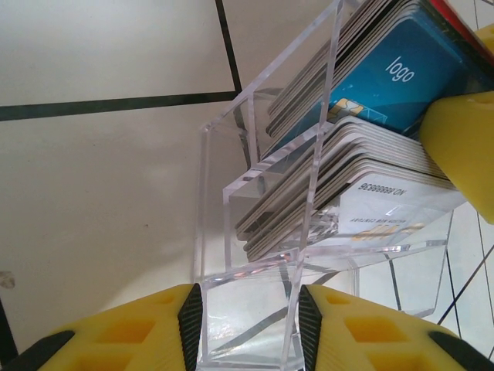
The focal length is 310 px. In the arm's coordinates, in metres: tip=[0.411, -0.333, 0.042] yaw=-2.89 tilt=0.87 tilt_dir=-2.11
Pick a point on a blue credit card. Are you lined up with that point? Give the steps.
Blue credit card: at (417, 66)
Where the gripper would land if lowered straight down: (200, 283)
Offset right in the picture: about 0.022 m
Offset up in the picture: about 0.065 m
Picture right, in the arm's axes = (cos(yaw), sin(yaw)) = (cos(-2.89), sin(-2.89)) = (-0.969, -0.249)
Picture up, in the arm's axes = (-sin(yaw), cos(yaw)) = (0.249, -0.969)
Move = offset right * picture right + offset up * picture up = 0.022 * (-0.969, -0.249) + 0.065 * (0.249, -0.969) = (-0.005, -0.068) m
New position = tip + move = (0.411, -0.333) + (-0.005, -0.068) = (0.406, -0.401) m
Distance to move = sqrt((-0.005)^2 + (-0.068)^2) = 0.068 m
Lined up (within 0.02 m)? 0.068 >= 0.02, so no
